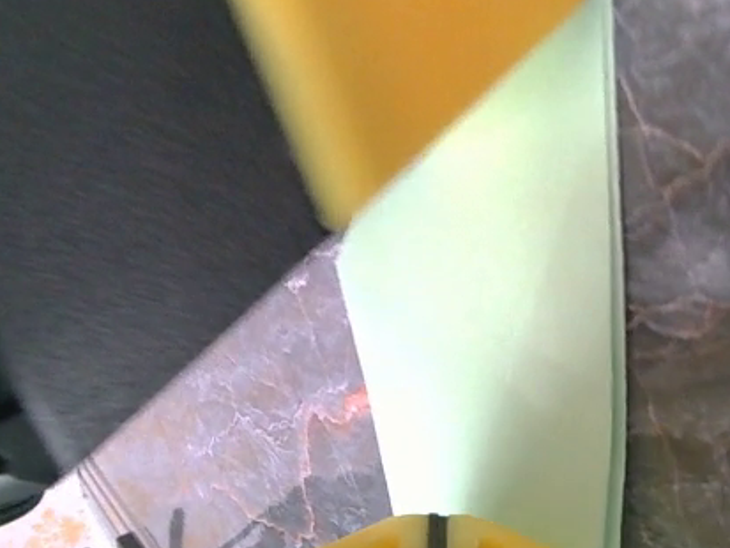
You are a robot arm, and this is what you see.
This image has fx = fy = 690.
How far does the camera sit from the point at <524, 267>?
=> approximately 9.1 centimeters
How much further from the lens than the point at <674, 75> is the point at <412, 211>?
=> approximately 4.3 centimeters
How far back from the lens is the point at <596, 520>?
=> approximately 9.1 centimeters
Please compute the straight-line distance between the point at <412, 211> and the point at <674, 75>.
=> approximately 5.0 centimeters
